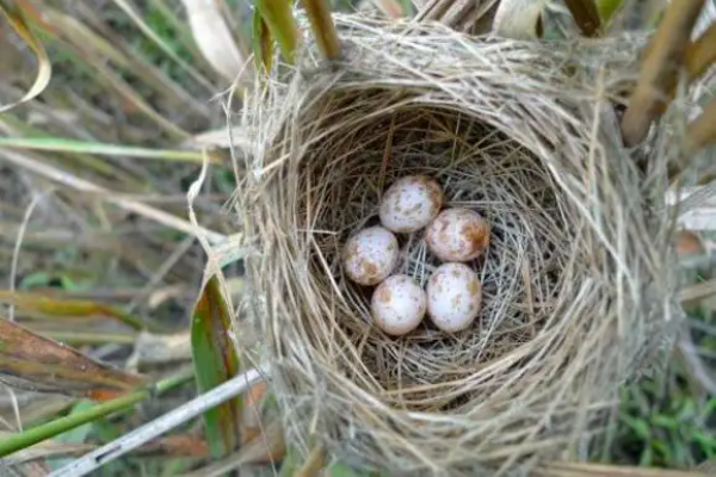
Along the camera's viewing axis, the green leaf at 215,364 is 11in out.
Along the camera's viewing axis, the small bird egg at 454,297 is 12in out.
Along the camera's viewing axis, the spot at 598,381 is 9in out.
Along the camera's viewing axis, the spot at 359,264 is 12in out.
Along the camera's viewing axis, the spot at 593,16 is 10in out.
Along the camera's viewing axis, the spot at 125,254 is 14in out.
